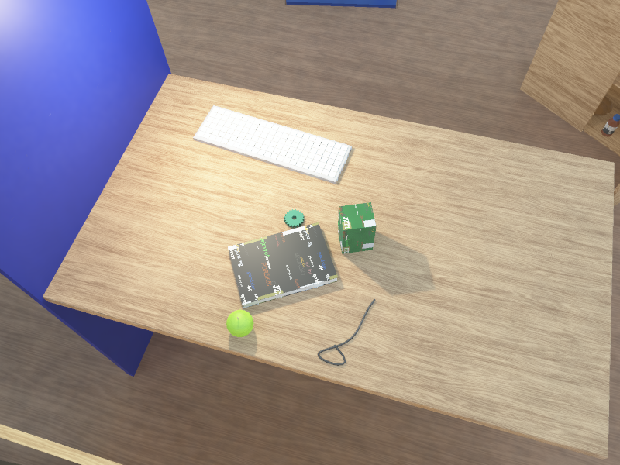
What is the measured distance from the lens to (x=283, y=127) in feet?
5.031

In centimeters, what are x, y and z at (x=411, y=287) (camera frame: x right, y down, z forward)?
(24.7, 13.4, 130.1)

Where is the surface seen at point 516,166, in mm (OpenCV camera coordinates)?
(563, -181, 1467)

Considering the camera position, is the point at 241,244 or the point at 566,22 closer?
the point at 241,244

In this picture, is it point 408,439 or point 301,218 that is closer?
point 301,218

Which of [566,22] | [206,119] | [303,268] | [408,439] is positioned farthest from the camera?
[566,22]

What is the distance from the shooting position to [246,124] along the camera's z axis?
154.3 cm

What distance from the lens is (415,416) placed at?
185.4 cm

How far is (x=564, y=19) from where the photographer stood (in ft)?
7.107

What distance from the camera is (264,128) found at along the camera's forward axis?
1538mm

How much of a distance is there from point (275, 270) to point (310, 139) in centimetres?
41.8

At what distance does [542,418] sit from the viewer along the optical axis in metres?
1.147

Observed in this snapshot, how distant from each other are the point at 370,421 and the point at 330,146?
3.186 ft

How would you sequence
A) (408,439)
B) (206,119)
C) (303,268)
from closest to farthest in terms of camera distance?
(303,268) < (206,119) < (408,439)

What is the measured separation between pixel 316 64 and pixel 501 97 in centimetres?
90.5

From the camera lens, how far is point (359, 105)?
2547 mm

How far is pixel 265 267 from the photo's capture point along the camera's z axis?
131.3 cm

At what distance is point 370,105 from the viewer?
8.349ft

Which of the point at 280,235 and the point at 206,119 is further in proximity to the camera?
the point at 206,119

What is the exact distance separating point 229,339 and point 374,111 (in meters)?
1.594

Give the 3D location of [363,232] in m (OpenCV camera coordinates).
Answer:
(0.125, -0.001, 1.265)

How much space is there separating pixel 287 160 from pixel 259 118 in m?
0.176

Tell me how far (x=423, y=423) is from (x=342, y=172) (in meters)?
0.948
